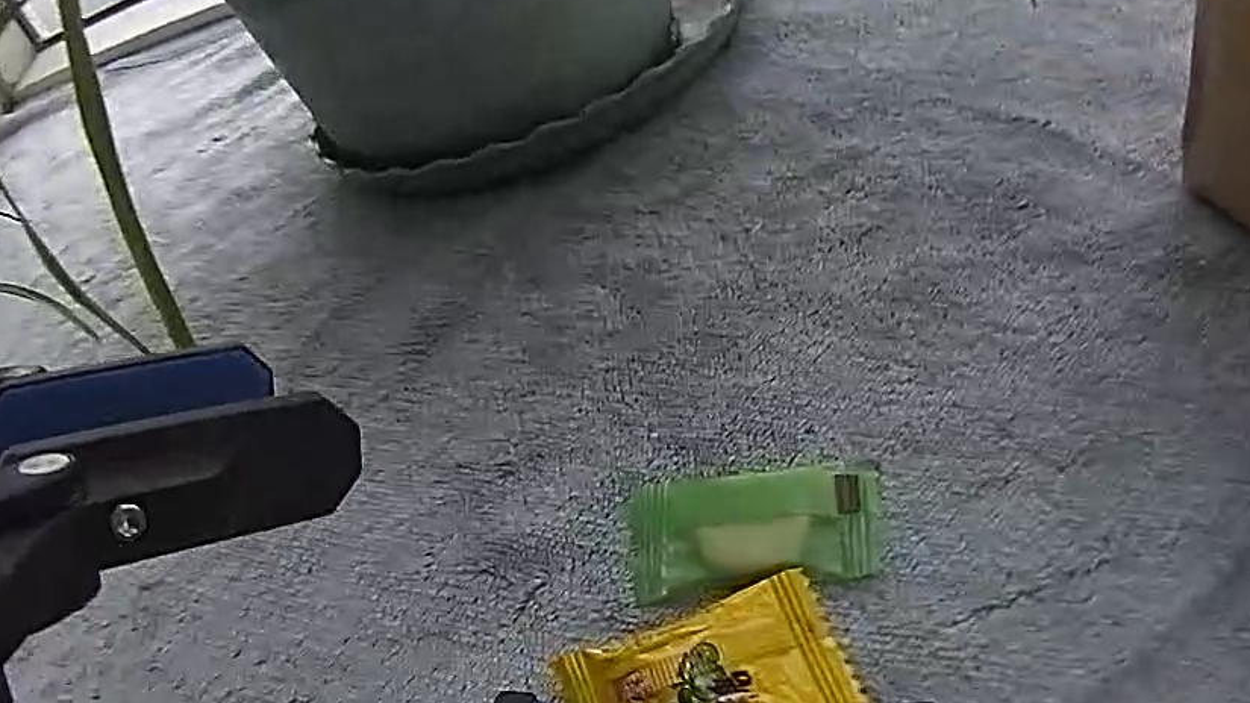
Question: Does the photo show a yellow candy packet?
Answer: yes

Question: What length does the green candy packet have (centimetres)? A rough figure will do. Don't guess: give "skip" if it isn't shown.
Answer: 5

